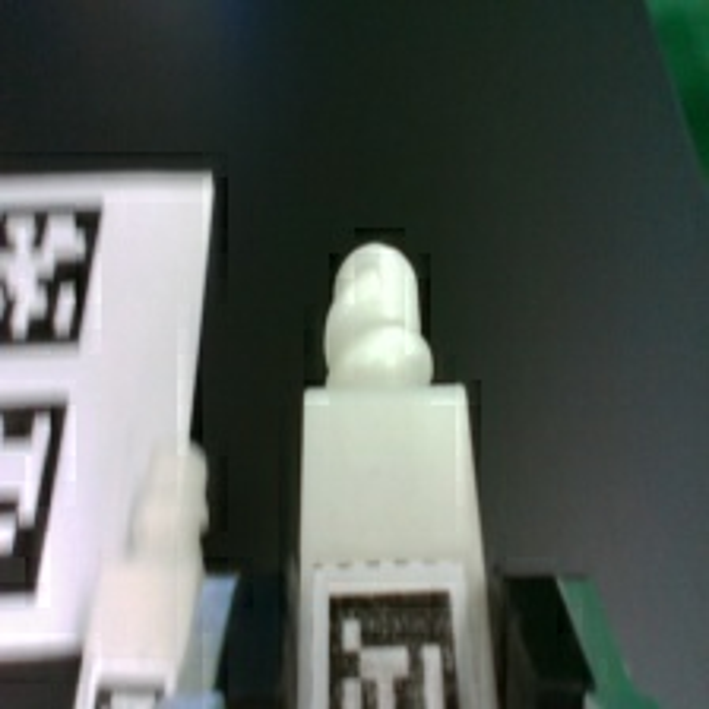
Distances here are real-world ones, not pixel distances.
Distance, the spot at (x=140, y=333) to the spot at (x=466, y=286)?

About 14 cm.

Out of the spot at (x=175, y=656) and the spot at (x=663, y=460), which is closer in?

The spot at (x=175, y=656).

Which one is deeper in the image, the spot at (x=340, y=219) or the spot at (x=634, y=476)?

The spot at (x=340, y=219).

